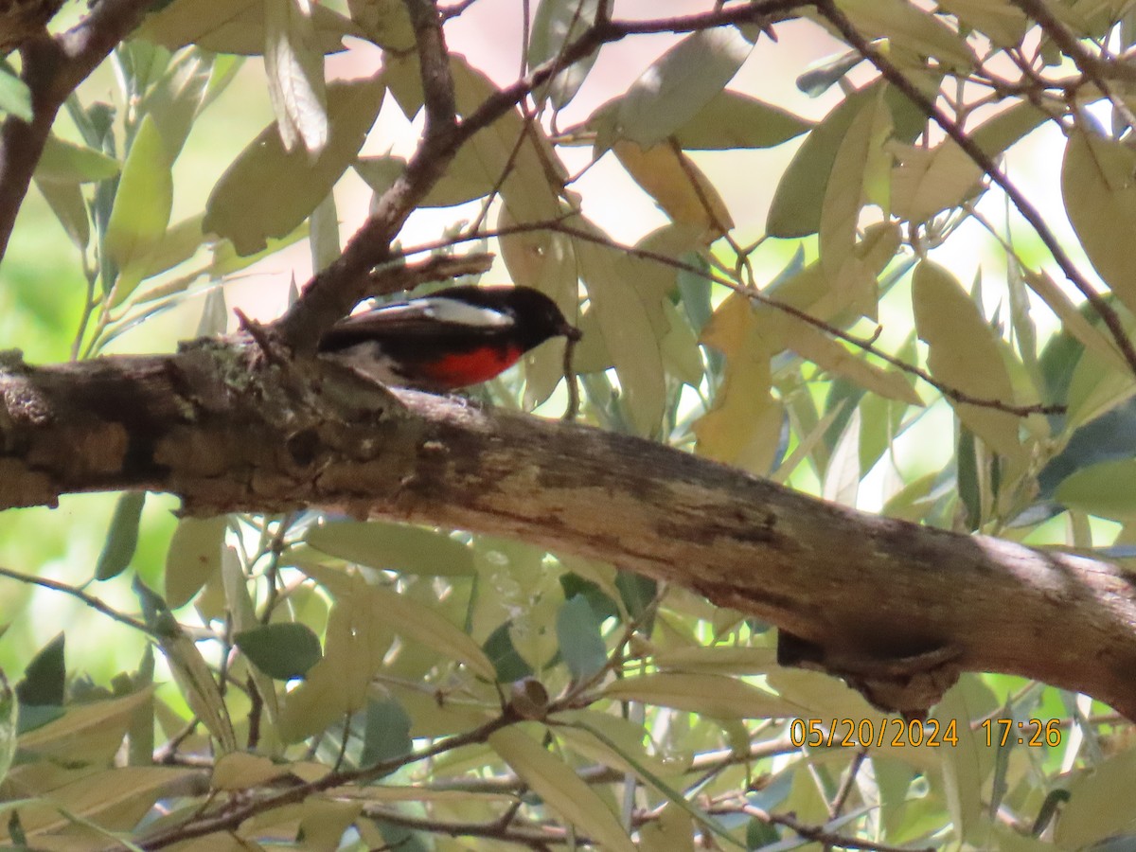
[request] What's the depth to the painted redstart? Roughly is fine.
[reply] Roughly 0.75 m
[request] Distance of the yellow leaf at 739,391 from the lens? Roughly is fine.
[reply] Roughly 0.59 m
[request] What's the difference between how far the spot at pixel 1032,506 is and how far the spot at pixel 551,502 is from the camera? Roughly is fine.
[reply] Roughly 0.09 m
[request] Going by depth from the camera, is the spot at pixel 1052,479 the nearer one relative to the spot at pixel 274,446? Return a boolean.
[reply] False
